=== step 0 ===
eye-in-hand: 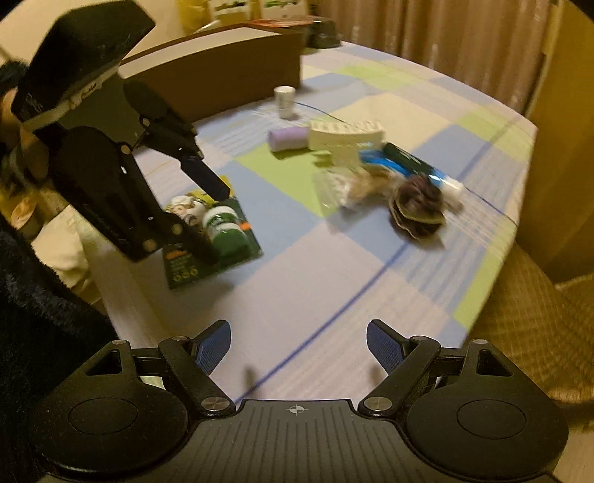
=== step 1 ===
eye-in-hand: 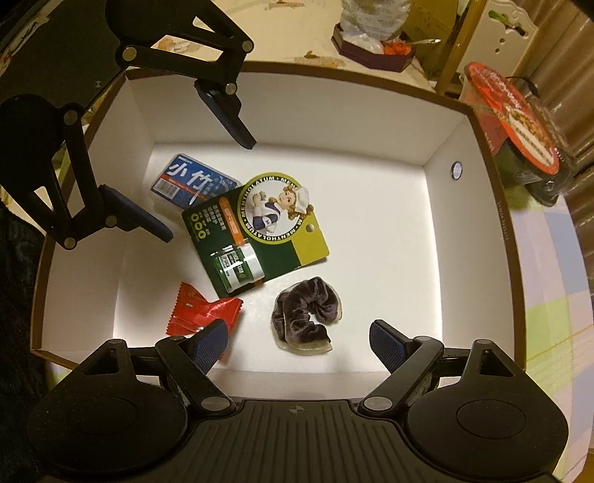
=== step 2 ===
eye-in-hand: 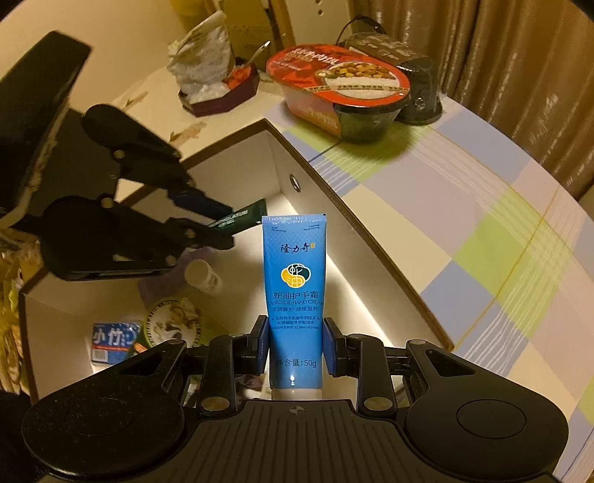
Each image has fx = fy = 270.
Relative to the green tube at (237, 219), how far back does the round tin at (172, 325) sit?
42mm
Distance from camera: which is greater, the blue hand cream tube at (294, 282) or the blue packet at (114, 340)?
the blue packet
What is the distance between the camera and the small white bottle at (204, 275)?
257mm
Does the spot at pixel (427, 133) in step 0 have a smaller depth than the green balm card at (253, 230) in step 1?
no
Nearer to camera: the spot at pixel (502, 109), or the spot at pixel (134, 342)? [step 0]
the spot at pixel (134, 342)
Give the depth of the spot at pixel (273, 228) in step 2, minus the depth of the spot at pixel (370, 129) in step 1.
-94mm
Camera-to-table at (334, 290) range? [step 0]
224mm
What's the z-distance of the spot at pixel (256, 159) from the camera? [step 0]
323mm
